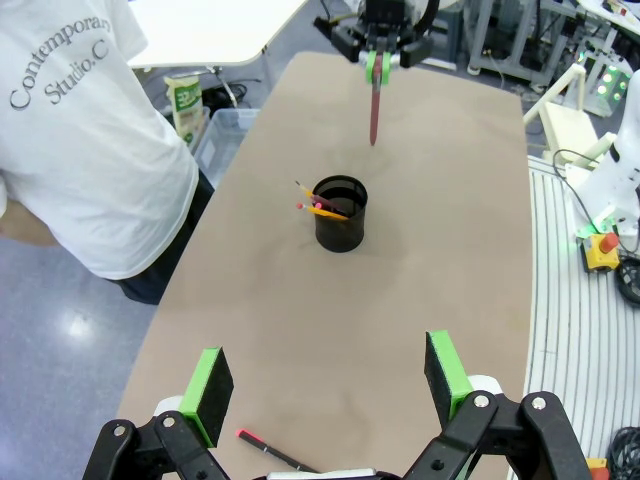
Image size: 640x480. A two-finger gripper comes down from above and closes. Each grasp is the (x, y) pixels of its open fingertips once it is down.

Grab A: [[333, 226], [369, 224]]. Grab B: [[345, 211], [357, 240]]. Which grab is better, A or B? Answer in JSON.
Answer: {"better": "B", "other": "finger_hits_object"}

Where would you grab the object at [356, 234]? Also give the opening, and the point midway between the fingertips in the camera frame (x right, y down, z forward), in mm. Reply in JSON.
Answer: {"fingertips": [[306, 221], [366, 218]], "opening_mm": 90, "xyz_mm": [22, -41, 541]}

